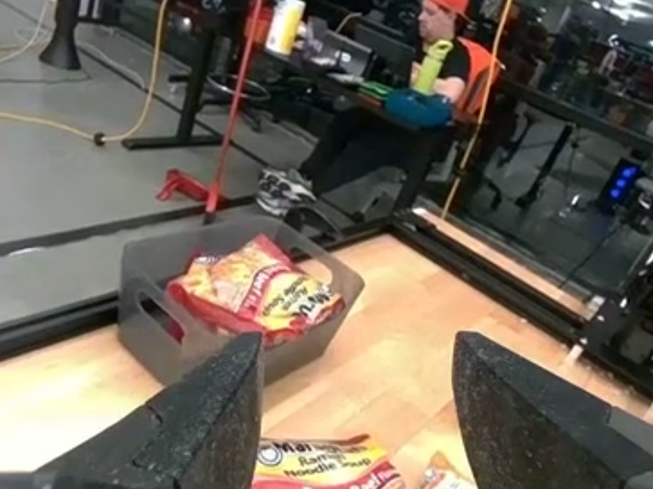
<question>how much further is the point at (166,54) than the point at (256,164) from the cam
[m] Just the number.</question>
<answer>0.50</answer>
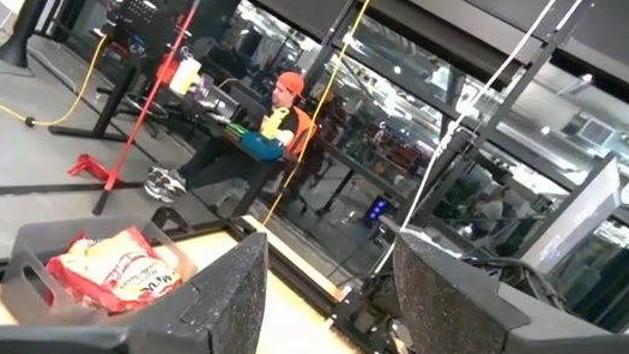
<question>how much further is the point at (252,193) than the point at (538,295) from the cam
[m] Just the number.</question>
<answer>2.09</answer>
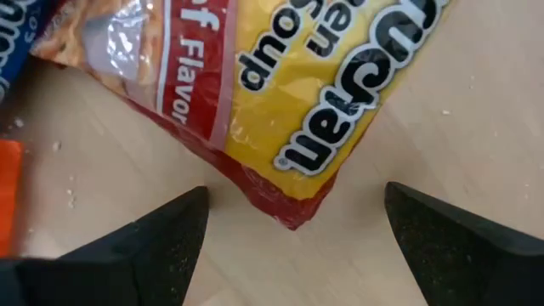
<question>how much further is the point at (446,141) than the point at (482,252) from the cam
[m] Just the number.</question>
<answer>0.05</answer>
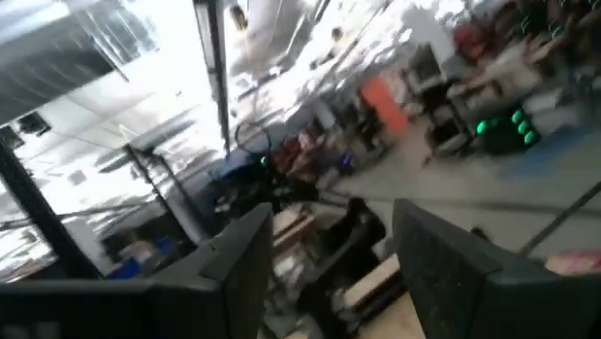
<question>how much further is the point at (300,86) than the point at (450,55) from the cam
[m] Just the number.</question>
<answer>0.71</answer>
